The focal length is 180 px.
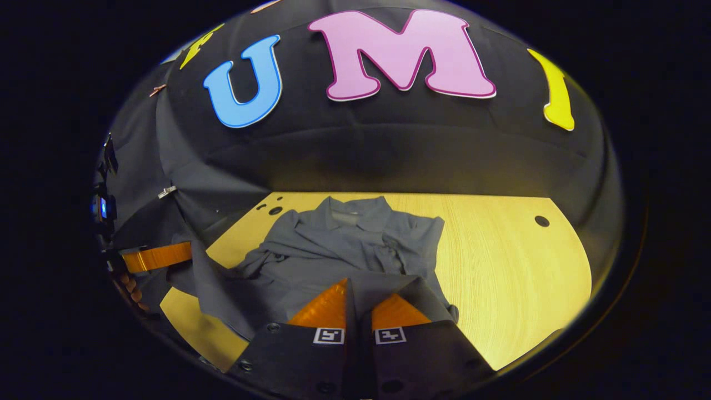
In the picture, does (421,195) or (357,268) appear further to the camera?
(421,195)

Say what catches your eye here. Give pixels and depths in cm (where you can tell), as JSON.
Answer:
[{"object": "shirt", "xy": [344, 244], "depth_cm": 35.1}, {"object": "table", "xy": [499, 278]}]

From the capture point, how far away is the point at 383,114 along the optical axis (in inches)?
13.67

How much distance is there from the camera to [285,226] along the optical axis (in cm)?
39.8

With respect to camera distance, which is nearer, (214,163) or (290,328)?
(290,328)

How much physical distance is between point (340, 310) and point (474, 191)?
0.547 m

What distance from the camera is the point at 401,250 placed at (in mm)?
267

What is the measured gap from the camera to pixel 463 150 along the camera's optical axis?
0.366m

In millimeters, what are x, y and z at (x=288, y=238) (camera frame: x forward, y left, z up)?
(368, 150, -84)

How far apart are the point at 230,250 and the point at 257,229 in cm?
12.8

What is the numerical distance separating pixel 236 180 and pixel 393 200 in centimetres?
71.8

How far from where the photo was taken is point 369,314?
9.1 centimetres

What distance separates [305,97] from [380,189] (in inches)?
14.89

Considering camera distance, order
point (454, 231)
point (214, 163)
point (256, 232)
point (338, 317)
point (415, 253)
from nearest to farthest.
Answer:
point (338, 317) < point (415, 253) < point (454, 231) < point (256, 232) < point (214, 163)

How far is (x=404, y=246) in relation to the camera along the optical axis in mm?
263

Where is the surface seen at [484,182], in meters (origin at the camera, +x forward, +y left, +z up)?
(0.427, -0.379, 0.074)

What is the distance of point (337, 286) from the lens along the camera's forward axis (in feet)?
0.432

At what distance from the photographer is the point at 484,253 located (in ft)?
0.948
